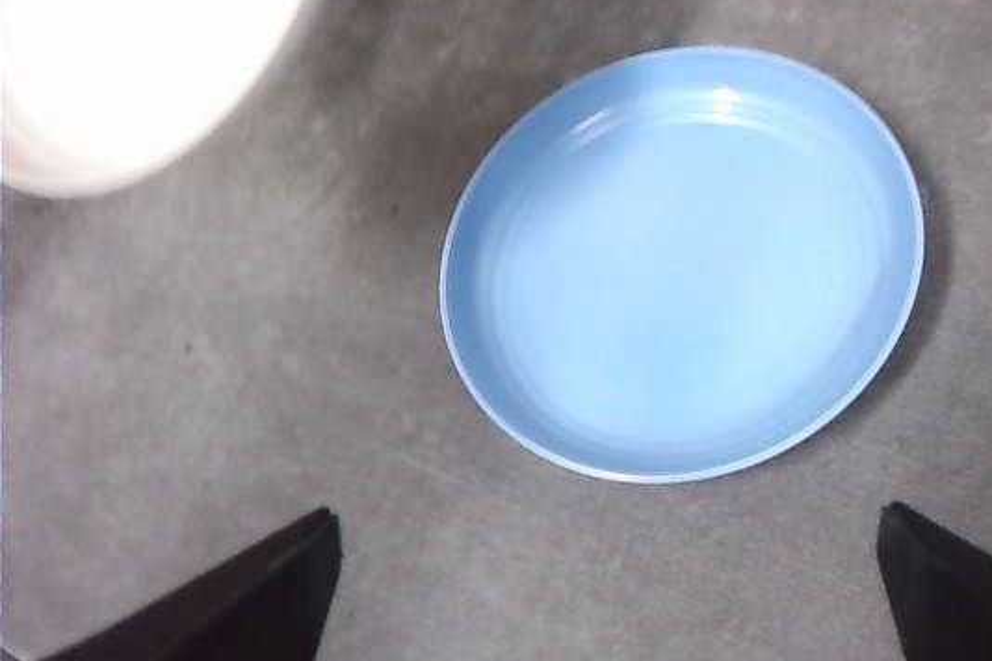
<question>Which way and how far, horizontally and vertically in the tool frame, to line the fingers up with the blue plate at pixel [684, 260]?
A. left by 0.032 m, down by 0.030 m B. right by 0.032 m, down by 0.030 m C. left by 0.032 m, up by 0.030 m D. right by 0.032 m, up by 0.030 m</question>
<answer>B</answer>
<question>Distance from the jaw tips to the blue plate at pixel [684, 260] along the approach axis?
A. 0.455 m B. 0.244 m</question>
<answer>B</answer>
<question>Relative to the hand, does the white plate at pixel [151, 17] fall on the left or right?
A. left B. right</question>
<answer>A</answer>
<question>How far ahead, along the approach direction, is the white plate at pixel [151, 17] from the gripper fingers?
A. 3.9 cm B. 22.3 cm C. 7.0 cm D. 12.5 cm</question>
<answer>B</answer>
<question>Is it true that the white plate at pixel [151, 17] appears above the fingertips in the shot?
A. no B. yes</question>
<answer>B</answer>
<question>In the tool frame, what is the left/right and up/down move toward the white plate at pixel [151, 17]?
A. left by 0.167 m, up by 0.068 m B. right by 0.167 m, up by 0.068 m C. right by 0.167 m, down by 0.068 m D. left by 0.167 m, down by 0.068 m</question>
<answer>A</answer>
